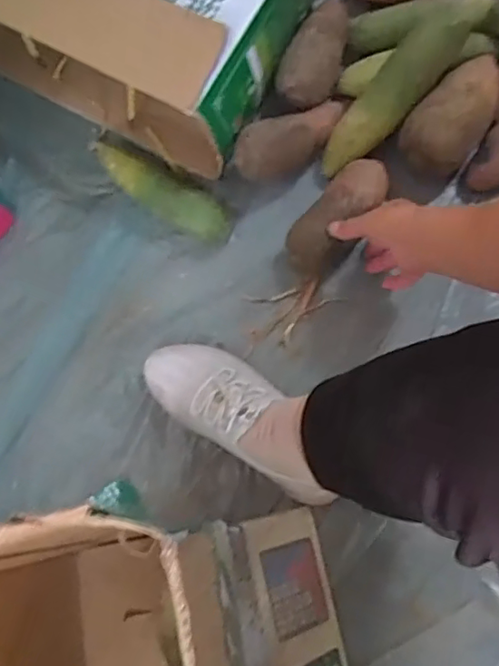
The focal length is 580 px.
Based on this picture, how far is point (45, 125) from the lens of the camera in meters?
0.735

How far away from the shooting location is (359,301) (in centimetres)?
65.9

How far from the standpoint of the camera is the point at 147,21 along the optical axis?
0.577 m

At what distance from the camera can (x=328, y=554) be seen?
1.899ft

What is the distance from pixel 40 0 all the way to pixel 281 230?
34.1 centimetres

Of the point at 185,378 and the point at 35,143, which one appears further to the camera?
the point at 35,143

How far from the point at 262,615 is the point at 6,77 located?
2.331 ft

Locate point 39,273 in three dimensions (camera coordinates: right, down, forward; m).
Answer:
(-0.244, -0.069, 0.675)

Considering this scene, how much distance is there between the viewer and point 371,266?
66.1 centimetres

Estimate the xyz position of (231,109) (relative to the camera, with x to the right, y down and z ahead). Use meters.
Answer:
(-0.019, -0.239, 0.627)

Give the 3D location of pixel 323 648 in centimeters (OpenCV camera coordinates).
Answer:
(7.0, 29.7, 54.2)

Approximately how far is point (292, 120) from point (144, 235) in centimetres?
21.3

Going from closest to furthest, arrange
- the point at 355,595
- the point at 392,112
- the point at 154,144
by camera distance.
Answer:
the point at 355,595
the point at 392,112
the point at 154,144

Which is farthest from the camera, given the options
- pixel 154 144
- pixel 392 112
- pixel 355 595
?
pixel 154 144

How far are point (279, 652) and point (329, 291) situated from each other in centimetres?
37.1

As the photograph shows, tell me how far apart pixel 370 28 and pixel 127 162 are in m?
0.336

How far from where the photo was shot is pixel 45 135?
2.400ft

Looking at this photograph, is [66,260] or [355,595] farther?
[66,260]

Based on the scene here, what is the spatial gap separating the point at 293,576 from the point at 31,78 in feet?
2.227

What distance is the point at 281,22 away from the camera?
2.260ft

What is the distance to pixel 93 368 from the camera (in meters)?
0.647

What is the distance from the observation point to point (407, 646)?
0.578 meters
